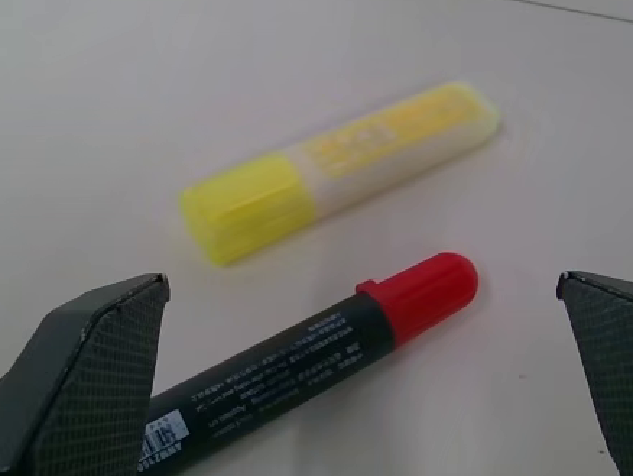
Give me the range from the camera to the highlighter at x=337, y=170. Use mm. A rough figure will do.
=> 174
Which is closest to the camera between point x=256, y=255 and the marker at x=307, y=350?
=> marker at x=307, y=350
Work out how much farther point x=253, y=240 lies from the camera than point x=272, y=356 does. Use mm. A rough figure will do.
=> 34
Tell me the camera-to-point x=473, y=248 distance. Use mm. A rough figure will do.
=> 176
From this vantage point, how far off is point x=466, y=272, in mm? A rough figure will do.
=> 151
